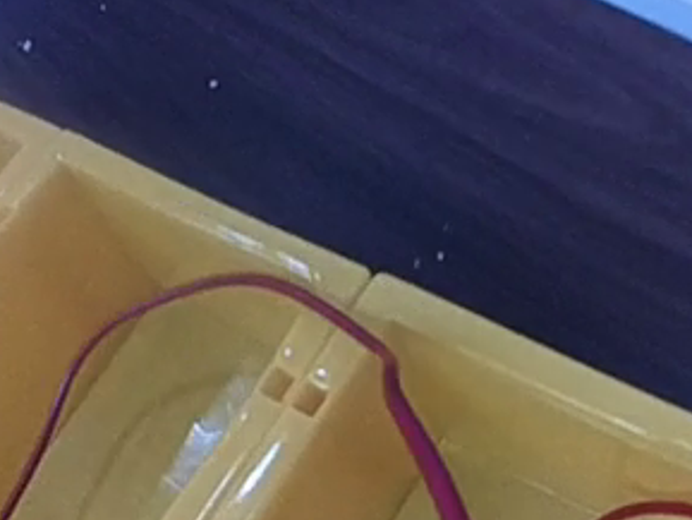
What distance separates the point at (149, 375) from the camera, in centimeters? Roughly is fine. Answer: 28
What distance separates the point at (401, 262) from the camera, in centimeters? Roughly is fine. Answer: 28
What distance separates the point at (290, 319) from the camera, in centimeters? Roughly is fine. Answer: 21
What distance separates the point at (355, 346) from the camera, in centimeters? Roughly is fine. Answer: 18
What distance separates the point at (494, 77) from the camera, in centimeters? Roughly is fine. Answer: 32
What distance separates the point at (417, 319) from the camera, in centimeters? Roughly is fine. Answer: 18
